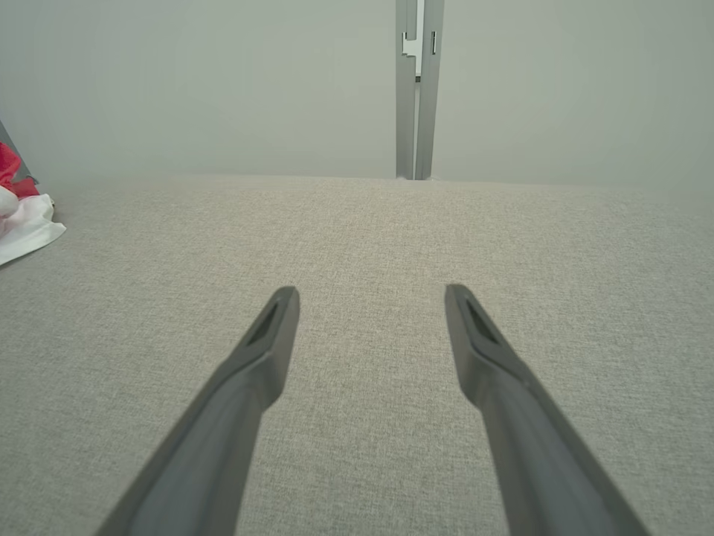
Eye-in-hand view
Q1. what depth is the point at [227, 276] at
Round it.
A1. Somewhere near 31 cm.

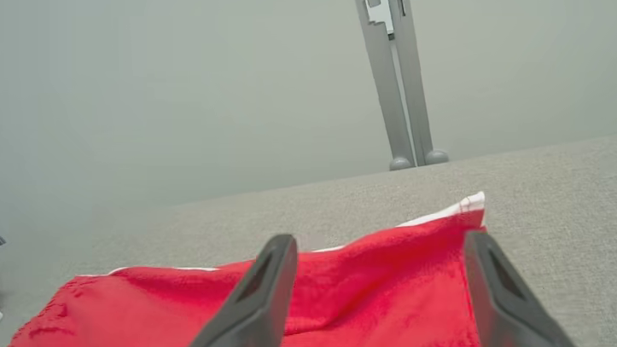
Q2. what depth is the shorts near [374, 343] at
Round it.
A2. Somewhere near 21 cm.

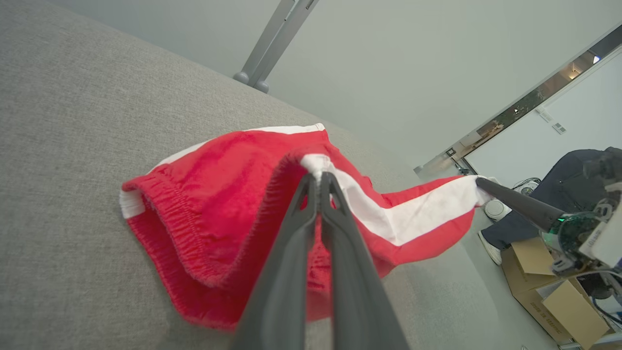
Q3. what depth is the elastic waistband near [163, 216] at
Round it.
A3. Somewhere near 16 cm.

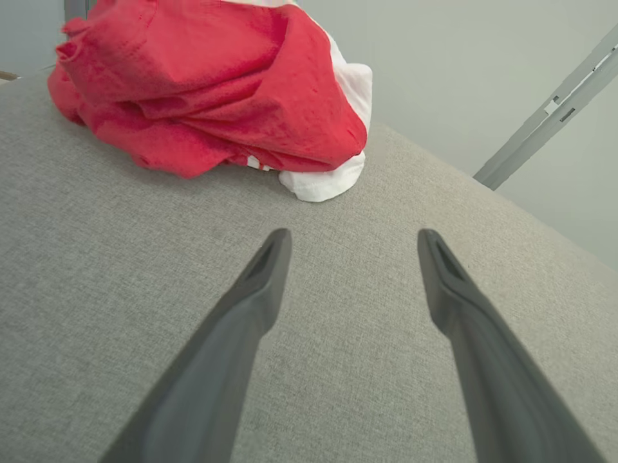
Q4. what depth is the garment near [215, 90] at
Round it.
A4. Somewhere near 19 cm.

